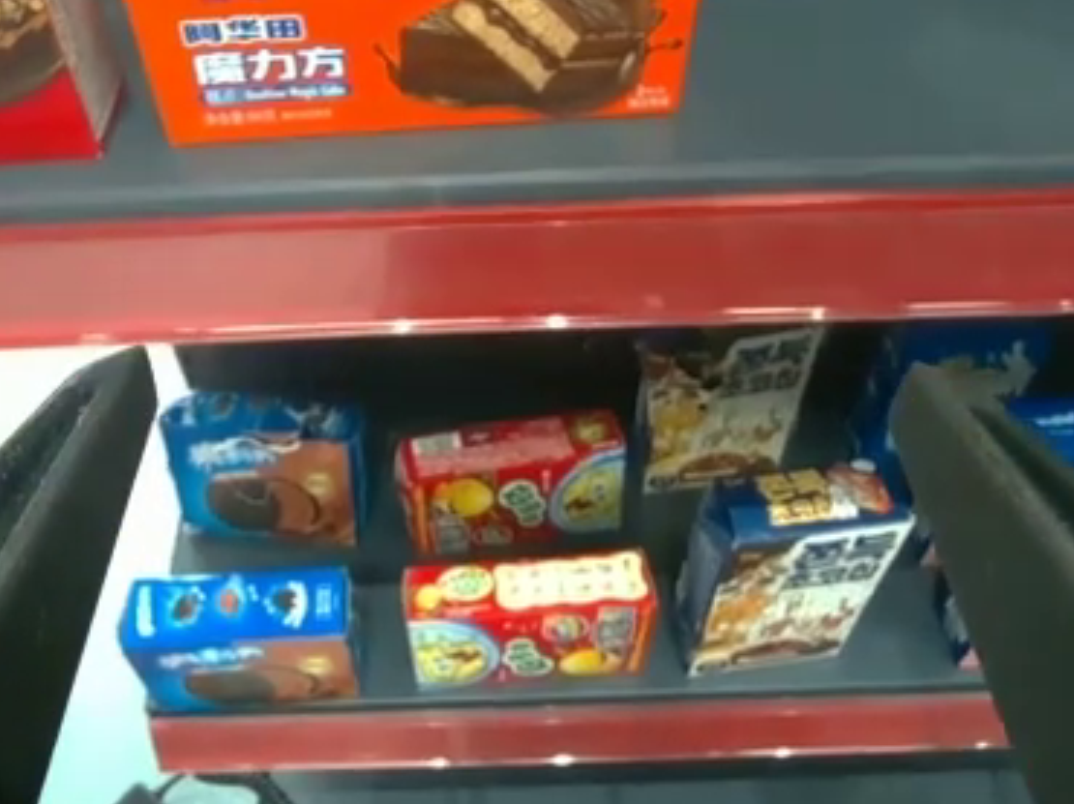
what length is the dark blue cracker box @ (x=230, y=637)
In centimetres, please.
Approx. 12.6cm
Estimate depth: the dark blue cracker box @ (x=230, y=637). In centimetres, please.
Approx. 52.3cm
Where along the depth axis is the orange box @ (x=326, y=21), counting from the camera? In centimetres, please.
Approx. 27.5cm
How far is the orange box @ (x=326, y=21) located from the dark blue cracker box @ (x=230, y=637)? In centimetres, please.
Approx. 34.7cm
